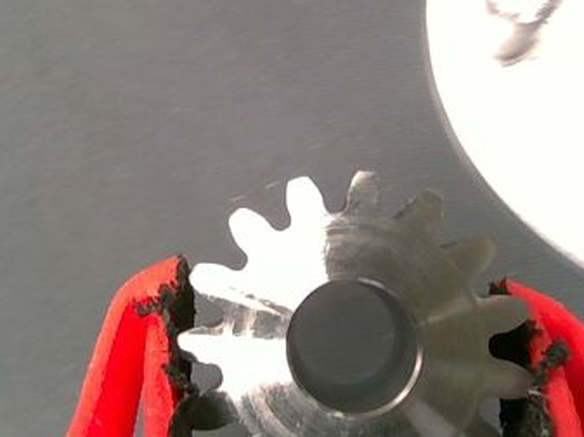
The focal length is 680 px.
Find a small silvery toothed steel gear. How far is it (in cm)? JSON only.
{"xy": [369, 423], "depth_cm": 7.1}
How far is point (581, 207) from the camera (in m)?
0.152
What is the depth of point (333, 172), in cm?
16.2
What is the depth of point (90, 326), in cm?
15.4
